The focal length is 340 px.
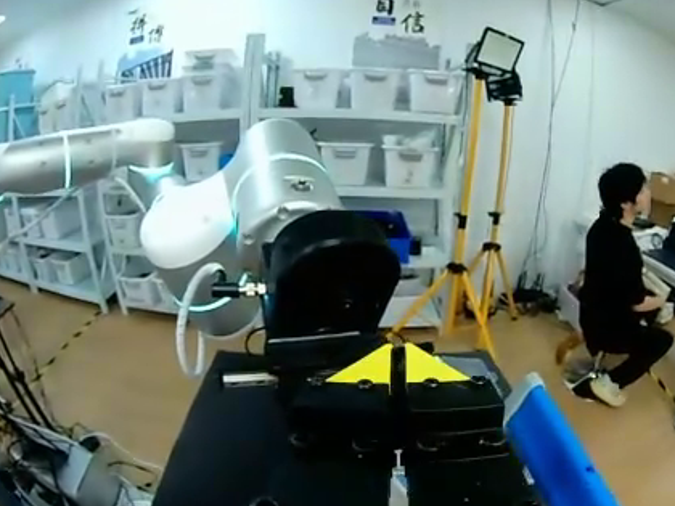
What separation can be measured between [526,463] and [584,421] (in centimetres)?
152.8

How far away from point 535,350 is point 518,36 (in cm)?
225.1

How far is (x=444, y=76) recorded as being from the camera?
1534 millimetres

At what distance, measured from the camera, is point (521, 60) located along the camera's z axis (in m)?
1.89

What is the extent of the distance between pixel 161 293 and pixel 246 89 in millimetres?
1422

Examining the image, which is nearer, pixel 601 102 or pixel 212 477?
pixel 212 477

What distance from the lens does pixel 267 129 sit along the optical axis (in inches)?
13.98

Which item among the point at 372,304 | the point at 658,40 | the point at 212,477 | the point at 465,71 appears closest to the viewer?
the point at 372,304

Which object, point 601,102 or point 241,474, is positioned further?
point 601,102

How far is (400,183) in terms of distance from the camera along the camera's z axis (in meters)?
1.79

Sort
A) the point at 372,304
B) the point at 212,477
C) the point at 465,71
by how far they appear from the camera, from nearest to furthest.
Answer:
the point at 372,304 < the point at 212,477 < the point at 465,71

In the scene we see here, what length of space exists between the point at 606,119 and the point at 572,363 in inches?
78.79

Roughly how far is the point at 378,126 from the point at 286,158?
1907 millimetres

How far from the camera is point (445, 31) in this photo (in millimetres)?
1883

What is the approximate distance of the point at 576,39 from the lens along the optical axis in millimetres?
1774

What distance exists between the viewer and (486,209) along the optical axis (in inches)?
90.07

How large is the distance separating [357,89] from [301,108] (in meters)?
0.32

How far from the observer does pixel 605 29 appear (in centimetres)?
168.9

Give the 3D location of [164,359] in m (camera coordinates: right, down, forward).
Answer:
(-1.087, 0.656, 1.835)

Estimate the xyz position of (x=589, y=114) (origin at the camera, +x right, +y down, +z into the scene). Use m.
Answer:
(1.964, -1.093, 1.984)

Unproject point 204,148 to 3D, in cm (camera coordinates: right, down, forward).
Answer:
(-80.1, -58.7, 183.1)

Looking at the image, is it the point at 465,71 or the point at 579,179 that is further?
the point at 579,179

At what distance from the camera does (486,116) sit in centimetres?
205.3
